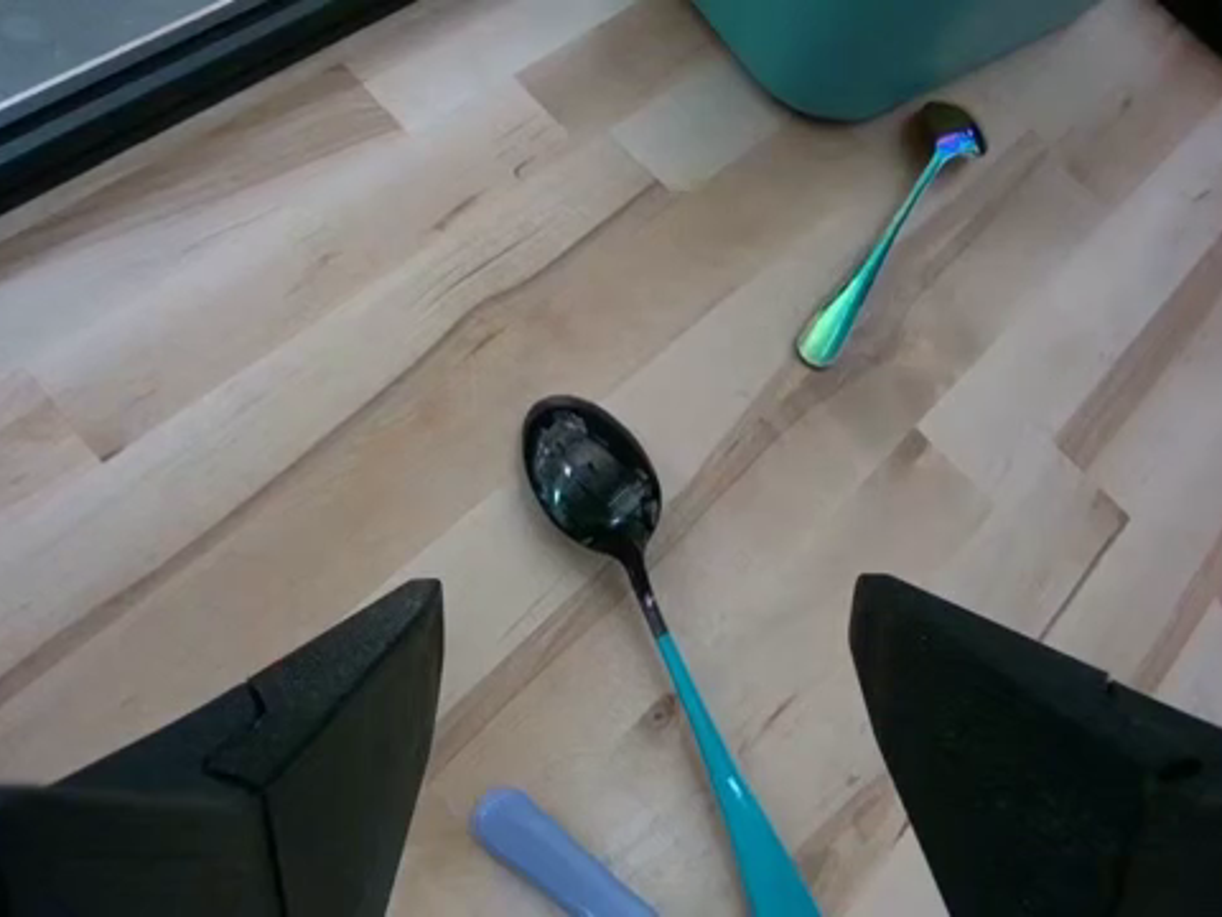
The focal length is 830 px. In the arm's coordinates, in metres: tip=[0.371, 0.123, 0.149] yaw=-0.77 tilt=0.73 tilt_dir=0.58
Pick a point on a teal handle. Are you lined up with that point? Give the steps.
Teal handle: at (716, 757)
Where the gripper would land if lowered vertically: (509, 707)
Gap right in the picture ≈ 0.066 m
Gap up in the picture ≈ -0.016 m
Picture right, in the arm's axes = (cos(yaw), sin(yaw)) = (cos(-0.77), sin(-0.77)) = (0.718, -0.696)
Picture up, in the arm's axes = (-sin(yaw), cos(yaw)) = (0.696, 0.718)
Move = gap right * picture right + gap up * picture up = 0.066 * (0.718, -0.696) + (-0.016) * (0.696, 0.718) = (0.036, -0.057) m
New position = tip + move = (0.371, 0.123) + (0.036, -0.057) = (0.407, 0.066) m
Distance to move = sqrt(0.036^2 + (-0.057)^2) = 0.067 m
Lined up (within 0.02 m)? 0.067 >= 0.02, so no
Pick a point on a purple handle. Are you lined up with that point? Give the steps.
Purple handle: at (548, 854)
Where the gripper would land if lowered vertically: (509, 707)
Gap right in the picture ≈ 0.012 m
Gap up in the picture ≈ -0.043 m
Picture right, in the arm's axes = (cos(yaw), sin(yaw)) = (cos(-0.77), sin(-0.77)) = (0.718, -0.696)
Picture up, in the arm's axes = (-sin(yaw), cos(yaw)) = (0.696, 0.718)
Move = gap right * picture right + gap up * picture up = 0.012 * (0.718, -0.696) + (-0.043) * (0.696, 0.718) = (-0.021, -0.039) m
New position = tip + move = (0.371, 0.123) + (-0.021, -0.039) = (0.350, 0.084) m
Distance to move = sqrt((-0.021)^2 + (-0.039)^2) = 0.044 m
Lined up (within 0.02 m)? 0.044 >= 0.02, so no
